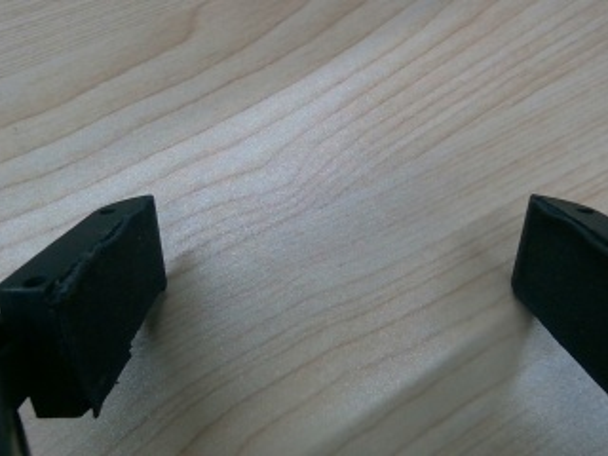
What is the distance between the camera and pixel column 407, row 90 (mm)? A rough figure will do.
Roughly 125 millimeters.
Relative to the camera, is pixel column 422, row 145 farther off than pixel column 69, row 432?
Yes.
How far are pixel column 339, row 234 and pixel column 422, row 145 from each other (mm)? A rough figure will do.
About 37 millimeters apart.
